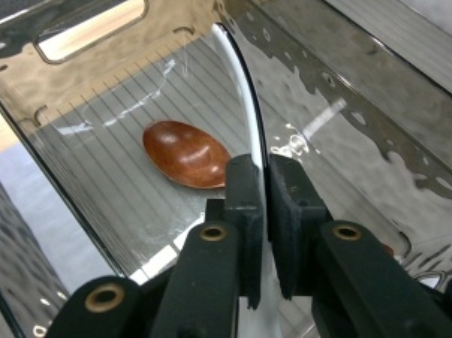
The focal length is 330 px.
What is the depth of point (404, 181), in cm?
19.0
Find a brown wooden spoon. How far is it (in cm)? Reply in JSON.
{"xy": [186, 153], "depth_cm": 21.5}
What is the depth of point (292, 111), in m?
0.245
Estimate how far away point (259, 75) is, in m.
0.250
